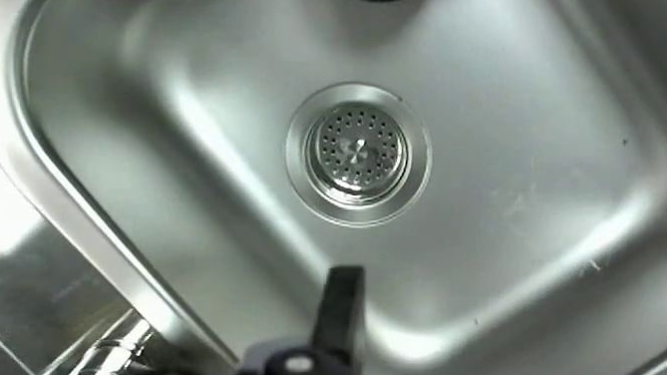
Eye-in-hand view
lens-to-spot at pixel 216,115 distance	0.622 m
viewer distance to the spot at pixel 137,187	0.581 m
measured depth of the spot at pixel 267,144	0.624 m
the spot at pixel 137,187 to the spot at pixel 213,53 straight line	0.123 m
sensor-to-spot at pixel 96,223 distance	0.498 m
